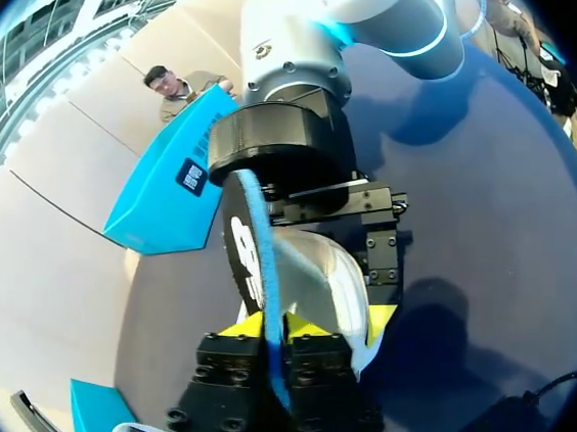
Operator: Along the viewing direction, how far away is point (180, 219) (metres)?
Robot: 0.312 metres
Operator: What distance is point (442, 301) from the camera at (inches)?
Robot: 5.4 inches
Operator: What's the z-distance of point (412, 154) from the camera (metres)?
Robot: 0.223 metres
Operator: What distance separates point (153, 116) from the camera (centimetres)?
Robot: 163.0 centimetres
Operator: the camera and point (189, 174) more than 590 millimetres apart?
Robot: No
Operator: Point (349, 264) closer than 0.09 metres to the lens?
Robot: No
